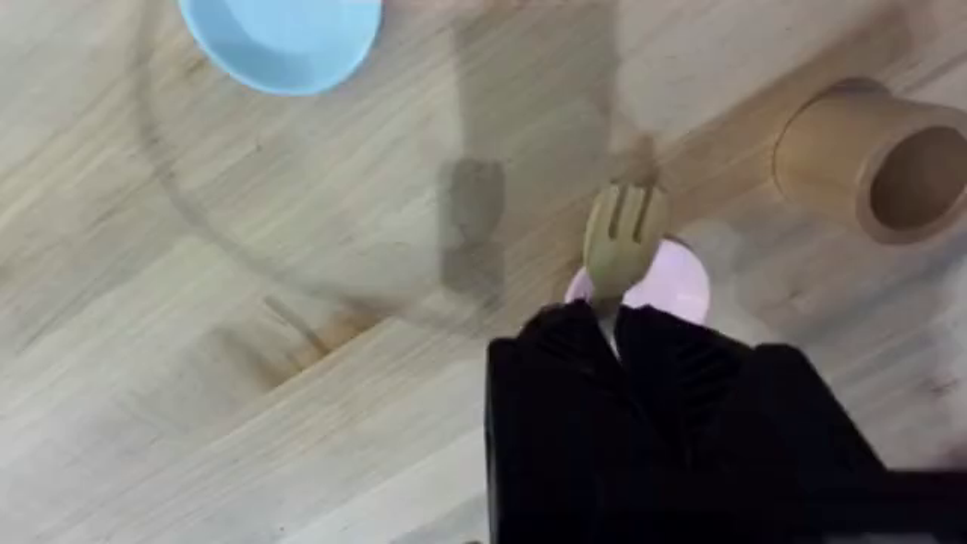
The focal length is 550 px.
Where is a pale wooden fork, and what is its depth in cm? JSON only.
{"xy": [621, 241], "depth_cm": 18.8}
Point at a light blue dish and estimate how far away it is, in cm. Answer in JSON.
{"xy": [281, 30], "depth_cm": 23.0}
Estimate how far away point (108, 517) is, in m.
0.329
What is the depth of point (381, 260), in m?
0.280
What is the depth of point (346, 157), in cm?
25.7
